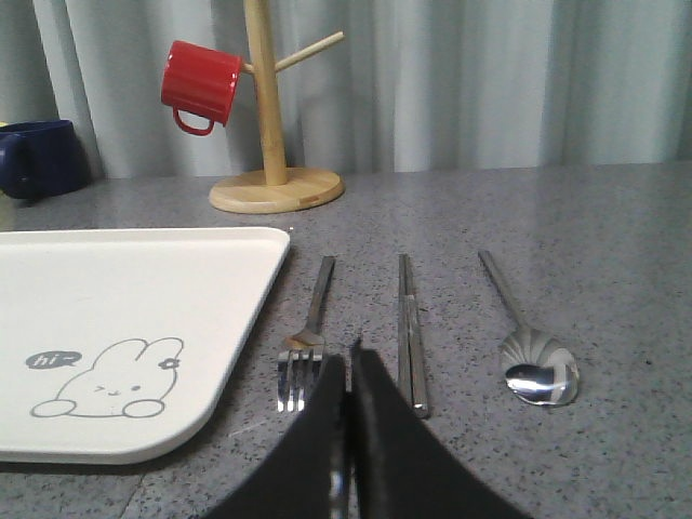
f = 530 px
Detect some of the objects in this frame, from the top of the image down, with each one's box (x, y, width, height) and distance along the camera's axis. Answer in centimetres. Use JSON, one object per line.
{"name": "wooden mug rack", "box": [210, 0, 134, 214], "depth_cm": 57.9}
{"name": "red mug", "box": [161, 40, 81, 95], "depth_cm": 51.1}
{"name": "dark blue mug", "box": [0, 120, 91, 80], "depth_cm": 61.2}
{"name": "white tray", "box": [0, 227, 289, 237], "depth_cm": 32.0}
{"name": "spoon", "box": [479, 251, 101, 154], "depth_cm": 27.1}
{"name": "fork", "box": [277, 256, 58, 156], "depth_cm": 26.7}

